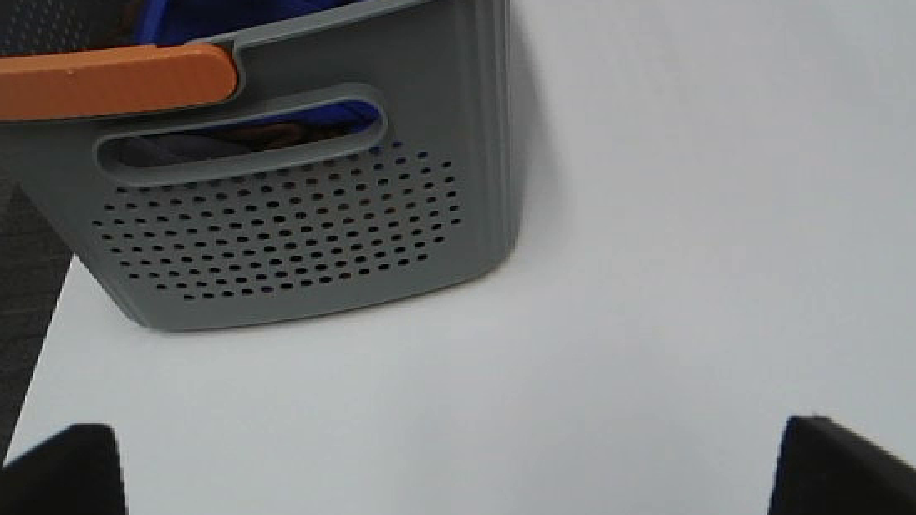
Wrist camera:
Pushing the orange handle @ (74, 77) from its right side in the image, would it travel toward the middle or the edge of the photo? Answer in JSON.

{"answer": "the edge"}

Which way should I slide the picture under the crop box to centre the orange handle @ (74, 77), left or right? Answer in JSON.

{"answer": "right"}

